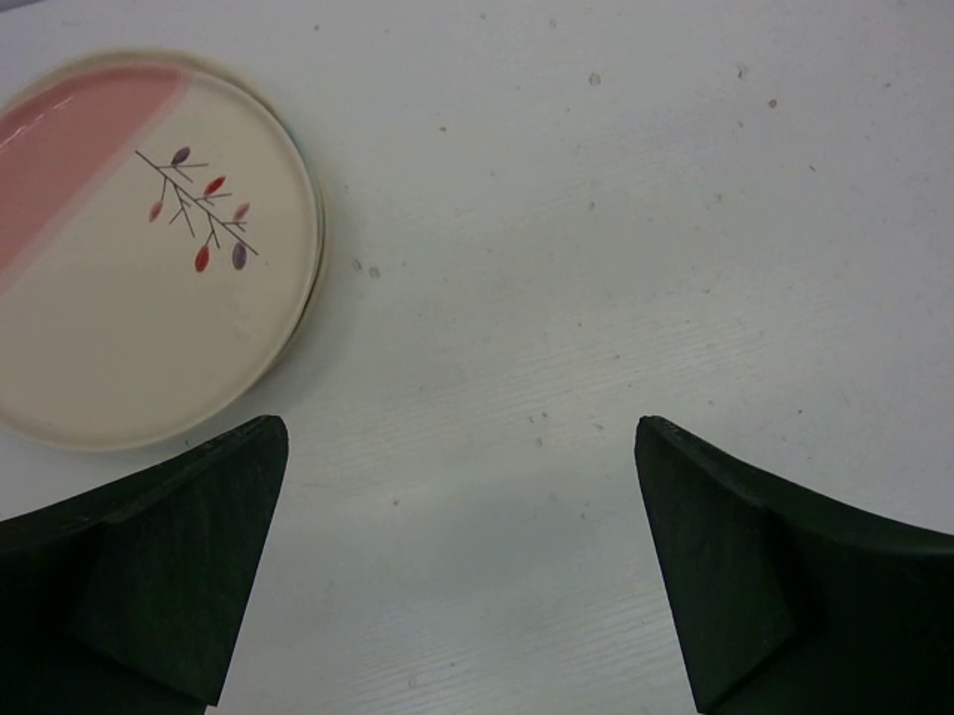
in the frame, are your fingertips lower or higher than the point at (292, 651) Higher.
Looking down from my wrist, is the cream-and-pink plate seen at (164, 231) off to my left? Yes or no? Yes.
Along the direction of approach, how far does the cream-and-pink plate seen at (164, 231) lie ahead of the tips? ~16.7 centimetres.
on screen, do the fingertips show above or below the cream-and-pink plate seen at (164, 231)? Below.
